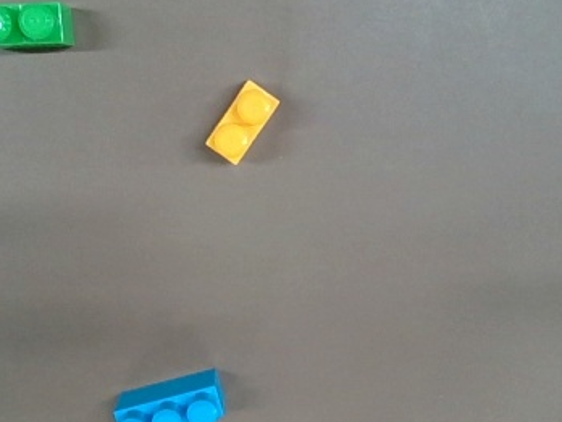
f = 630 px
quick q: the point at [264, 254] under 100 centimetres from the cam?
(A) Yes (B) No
(A)
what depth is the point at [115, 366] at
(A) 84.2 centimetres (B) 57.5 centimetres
(B)
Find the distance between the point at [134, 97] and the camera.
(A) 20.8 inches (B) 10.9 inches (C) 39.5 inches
(A)
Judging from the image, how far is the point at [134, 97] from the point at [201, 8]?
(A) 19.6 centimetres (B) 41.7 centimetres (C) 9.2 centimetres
(C)
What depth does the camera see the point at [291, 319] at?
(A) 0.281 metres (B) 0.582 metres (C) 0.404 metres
(B)
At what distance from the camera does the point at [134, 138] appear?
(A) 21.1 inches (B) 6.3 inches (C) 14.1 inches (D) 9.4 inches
(A)
